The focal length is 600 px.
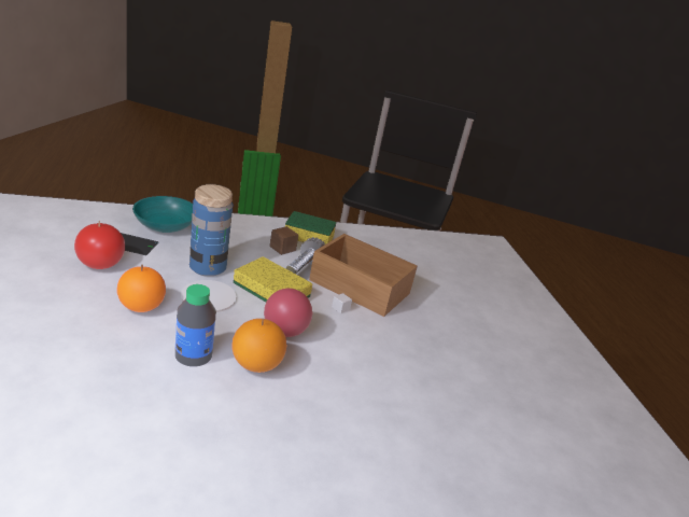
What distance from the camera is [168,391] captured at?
74.3cm

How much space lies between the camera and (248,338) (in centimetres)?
77.0

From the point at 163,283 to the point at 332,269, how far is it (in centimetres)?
28.3

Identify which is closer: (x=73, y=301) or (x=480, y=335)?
(x=73, y=301)

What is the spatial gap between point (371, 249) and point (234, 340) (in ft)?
1.179

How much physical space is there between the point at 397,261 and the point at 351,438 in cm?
38.5

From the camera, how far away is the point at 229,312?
35.84 inches

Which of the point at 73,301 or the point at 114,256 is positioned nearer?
the point at 73,301

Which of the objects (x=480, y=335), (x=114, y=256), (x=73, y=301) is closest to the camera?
(x=73, y=301)

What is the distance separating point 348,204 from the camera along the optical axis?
8.378 ft

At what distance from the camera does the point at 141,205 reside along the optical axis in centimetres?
110.8

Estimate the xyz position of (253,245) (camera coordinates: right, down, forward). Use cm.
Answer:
(-17.0, -2.5, 110.7)

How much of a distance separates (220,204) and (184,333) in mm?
241

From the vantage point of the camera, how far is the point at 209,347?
0.790m

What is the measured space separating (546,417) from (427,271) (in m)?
0.378

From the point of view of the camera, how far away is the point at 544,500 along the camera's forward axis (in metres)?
0.710

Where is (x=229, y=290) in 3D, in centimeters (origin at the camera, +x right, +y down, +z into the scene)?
(-18.6, 5.1, 95.6)

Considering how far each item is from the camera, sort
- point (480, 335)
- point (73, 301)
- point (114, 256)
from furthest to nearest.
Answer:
point (480, 335) → point (114, 256) → point (73, 301)

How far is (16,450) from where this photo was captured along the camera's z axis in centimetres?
62.4

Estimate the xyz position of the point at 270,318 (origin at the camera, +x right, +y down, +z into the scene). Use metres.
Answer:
(-0.106, 0.086, 0.850)

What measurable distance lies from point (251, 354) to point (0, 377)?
12.04 inches

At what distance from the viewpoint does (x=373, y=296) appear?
0.977 meters
